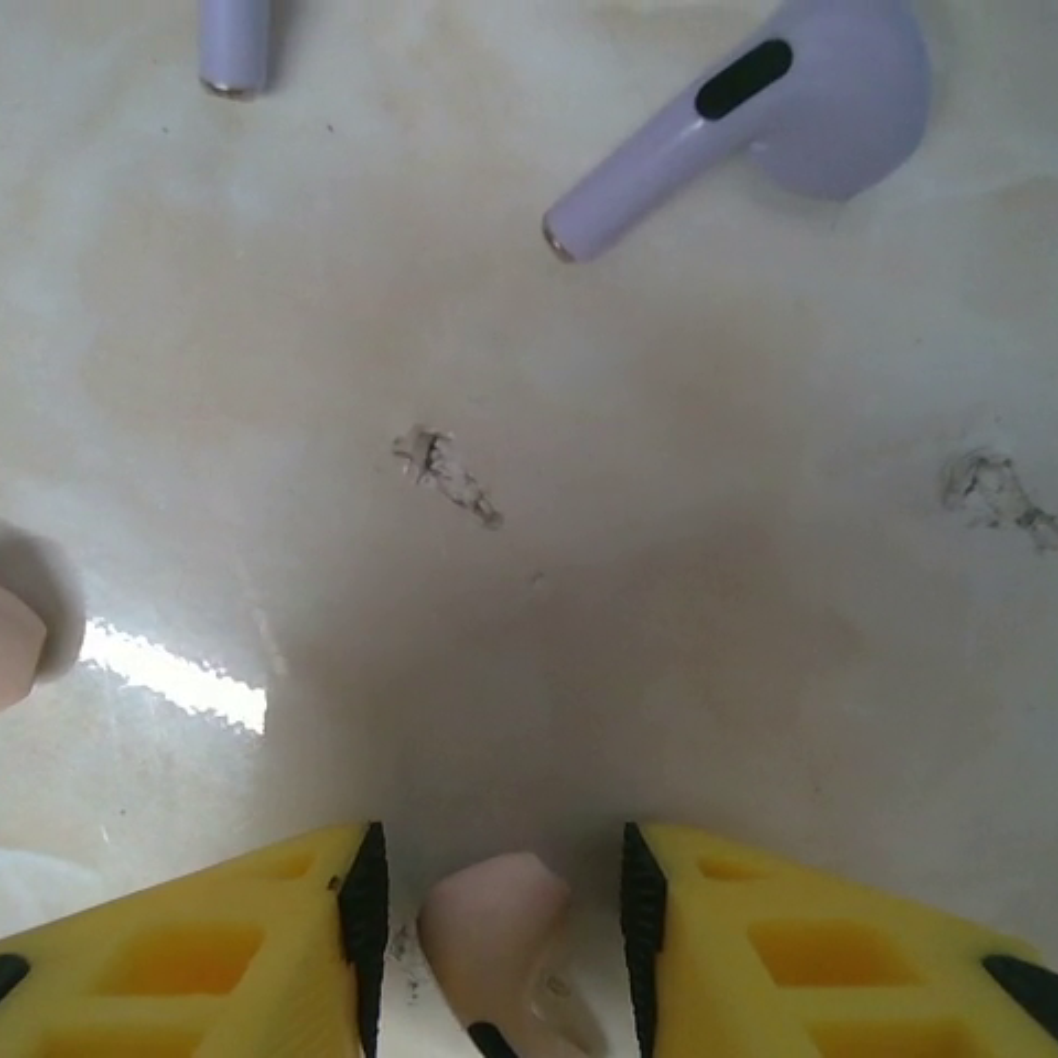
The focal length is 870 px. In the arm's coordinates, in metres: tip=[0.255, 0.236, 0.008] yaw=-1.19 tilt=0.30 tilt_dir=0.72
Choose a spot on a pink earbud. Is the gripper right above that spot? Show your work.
Pink earbud: pixel (501, 937)
Spot straight below the gripper: (506, 865)
Error right in the picture: about 0.000 m
Error up in the picture: about -0.005 m
Picture right, in the arm's axes = (cos(yaw), sin(yaw)) = (cos(-1.19), sin(-1.19)) = (0.372, -0.928)
Picture up, in the arm's axes = (-sin(yaw), cos(yaw)) = (0.928, 0.372)
Move = error right * picture right + error up * picture up = 0.000 * (0.372, -0.928) + (-0.005) * (0.928, 0.372) = (-0.005, -0.002) m
Goal = tip + move = (0.255, 0.236) + (-0.005, -0.002) = (0.250, 0.234) m
Length of the move = sqrt((-0.005)^2 + (-0.002)^2) = 0.005 m
Lined up (within 0.02 m)? 0.005 < 0.02, so yes
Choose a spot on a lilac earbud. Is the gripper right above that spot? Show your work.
Lilac earbud: pixel (787, 102)
Spot straight below the gripper: (506, 865)
Error right in the picture: about 0.024 m
Error up in the picture: about 0.072 m
Picture right, in the arm's axes = (cos(yaw), sin(yaw)) = (cos(-1.19), sin(-1.19)) = (0.372, -0.928)
Picture up, in the arm's axes = (-sin(yaw), cos(yaw)) = (0.928, 0.372)
Move = error right * picture right + error up * picture up = 0.024 * (0.372, -0.928) + 0.072 * (0.928, 0.372) = (0.076, 0.005) m
Goal = tip + move = (0.255, 0.236) + (0.076, 0.005) = (0.331, 0.241) m
Length of the move = sqrt(0.076^2 + 0.005^2) = 0.076 m
Lined up (within 0.02 m)? 0.076 >= 0.02, so no
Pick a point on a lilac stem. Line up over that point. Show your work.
Lilac stem: pixel (236, 45)
Spot straight below the gripper: (506, 865)
Error right in the picture: about -0.022 m
Error up in the picture: about 0.081 m
Picture right, in the arm's axes = (cos(yaw), sin(yaw)) = (cos(-1.19), sin(-1.19)) = (0.372, -0.928)
Picture up, in the arm's axes = (-sin(yaw), cos(yaw)) = (0.928, 0.372)
Move = error right * picture right + error up * picture up = -0.022 * (0.372, -0.928) + 0.081 * (0.928, 0.372) = (0.067, 0.051) m
Goal = tip + move = (0.255, 0.236) + (0.067, 0.051) = (0.322, 0.287) m
Length of the move = sqrt(0.067^2 + 0.051^2) = 0.084 m
Lined up before moving (within 0.02 m)? 0.084 >= 0.02, so no
